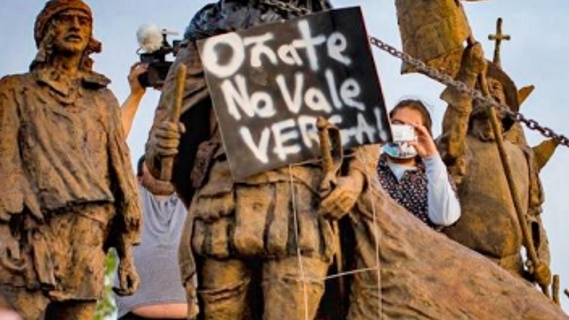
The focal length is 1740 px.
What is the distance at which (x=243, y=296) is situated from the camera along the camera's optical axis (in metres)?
9.07

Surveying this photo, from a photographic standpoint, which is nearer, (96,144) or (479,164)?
(96,144)

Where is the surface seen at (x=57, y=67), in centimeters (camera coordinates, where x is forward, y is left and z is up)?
(957, 123, 50)

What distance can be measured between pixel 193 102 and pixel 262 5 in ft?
2.21

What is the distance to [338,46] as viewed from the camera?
8.82m

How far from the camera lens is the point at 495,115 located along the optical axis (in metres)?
12.9

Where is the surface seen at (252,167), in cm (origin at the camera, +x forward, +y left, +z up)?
(859, 15, -4)

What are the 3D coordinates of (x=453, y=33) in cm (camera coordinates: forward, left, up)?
(1282, -125, 94)

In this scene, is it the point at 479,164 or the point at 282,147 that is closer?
the point at 282,147

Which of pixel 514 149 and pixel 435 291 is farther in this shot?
pixel 514 149

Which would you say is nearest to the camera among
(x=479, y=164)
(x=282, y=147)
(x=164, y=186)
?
(x=282, y=147)

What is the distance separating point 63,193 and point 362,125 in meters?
1.67

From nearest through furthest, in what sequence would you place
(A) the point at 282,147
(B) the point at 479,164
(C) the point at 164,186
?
(A) the point at 282,147, (C) the point at 164,186, (B) the point at 479,164

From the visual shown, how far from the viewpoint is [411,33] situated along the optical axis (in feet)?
42.2

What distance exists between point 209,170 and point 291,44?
2.93 feet

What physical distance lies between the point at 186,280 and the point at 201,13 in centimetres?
156

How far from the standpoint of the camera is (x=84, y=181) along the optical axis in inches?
368

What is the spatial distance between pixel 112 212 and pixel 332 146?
4.42 feet

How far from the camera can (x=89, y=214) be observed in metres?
9.40

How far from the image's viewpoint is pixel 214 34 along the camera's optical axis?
925 centimetres

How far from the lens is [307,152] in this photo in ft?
28.9

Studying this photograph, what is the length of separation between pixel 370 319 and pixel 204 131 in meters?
1.36

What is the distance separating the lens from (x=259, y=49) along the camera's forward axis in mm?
8728
